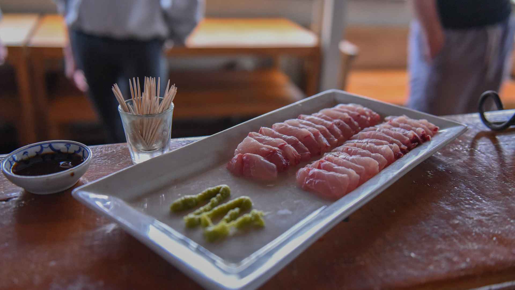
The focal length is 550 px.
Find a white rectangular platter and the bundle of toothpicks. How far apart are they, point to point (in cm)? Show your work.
White rectangular platter: at (273, 198), depth ≈ 48.9 cm
Bundle of toothpicks: at (146, 107), depth ≈ 51.7 cm
Offset in the image plane ≈ 14.3 cm
Depth offset = 51.7 - 48.9 = 2.8 cm
Total distance = sqrt(offset in the image plane^2 + depth offset^2) = sqrt(14.3^2 + 2.8^2) = 14.6 cm
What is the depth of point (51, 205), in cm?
48.1
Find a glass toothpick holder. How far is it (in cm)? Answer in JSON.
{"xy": [147, 132], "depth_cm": 51.6}
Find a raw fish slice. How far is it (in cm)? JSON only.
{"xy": [380, 143], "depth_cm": 55.2}
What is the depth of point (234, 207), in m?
0.467
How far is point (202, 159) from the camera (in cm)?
53.7
